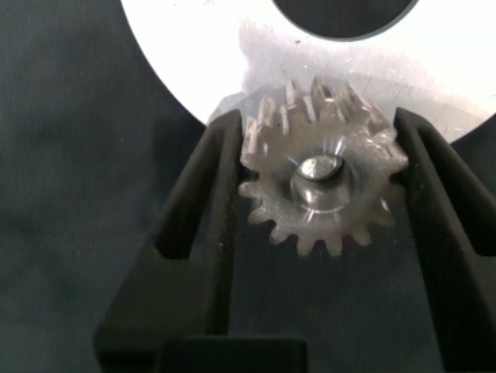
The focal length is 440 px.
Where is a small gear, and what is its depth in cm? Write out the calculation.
Position in the image: (321, 151)
Edge pixels: (241, 153), (390, 182)
Apparent size = sqrt((390 - 241)**2 + (182 - 153)**2) = 152 px
Physical size ~ 3.6 cm
Depth = focal length * physical size / apparent size = 440 * 3.6 / 152 = 10.4 cm
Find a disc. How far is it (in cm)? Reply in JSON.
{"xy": [446, 67], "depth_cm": 13.4}
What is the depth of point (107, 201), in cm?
16.6
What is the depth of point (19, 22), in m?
0.143
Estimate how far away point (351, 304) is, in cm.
17.7
